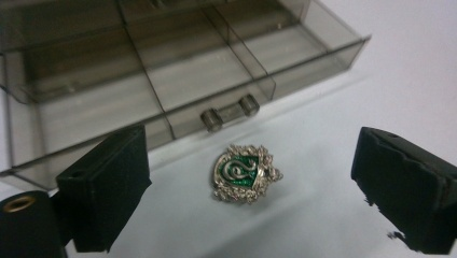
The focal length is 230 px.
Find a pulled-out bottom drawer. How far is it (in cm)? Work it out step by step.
Location: (178, 85)
Edges: (9, 125), (349, 29)
Apparent size = sqrt((349 - 9)^2 + (125 - 29)^2) = 353 px
Actual size ≈ 24.8 cm
Depth = focal length * actual size / apparent size = 230 * 24.8 / 353 = 16.2 cm
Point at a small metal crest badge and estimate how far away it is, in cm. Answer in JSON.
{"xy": [245, 173], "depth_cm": 12.8}
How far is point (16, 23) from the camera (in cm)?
19.7
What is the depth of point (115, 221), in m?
0.072
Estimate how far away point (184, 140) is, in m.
0.149
